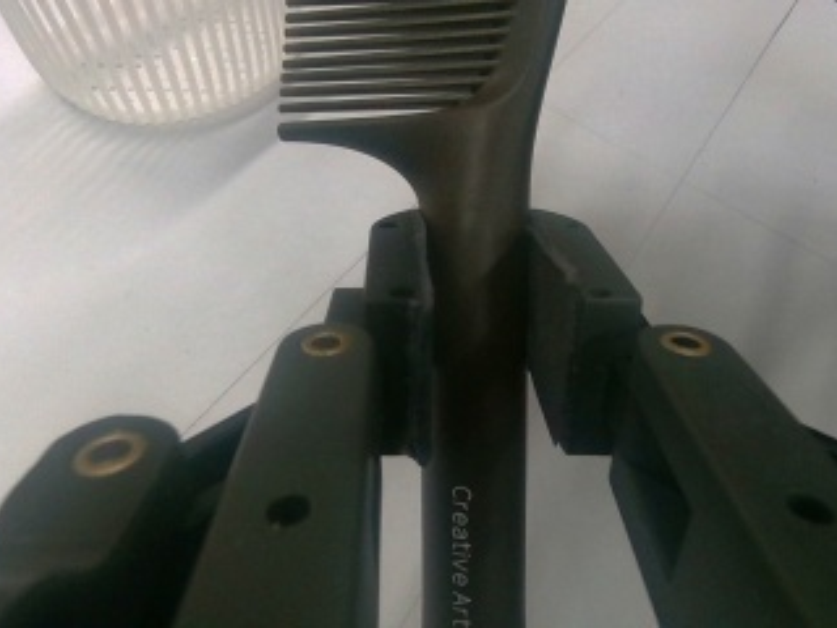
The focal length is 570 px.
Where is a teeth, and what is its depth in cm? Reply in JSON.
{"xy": [401, 56], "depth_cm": 9.2}
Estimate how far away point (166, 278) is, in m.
0.218
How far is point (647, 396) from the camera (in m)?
0.072
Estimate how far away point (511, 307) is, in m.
0.098
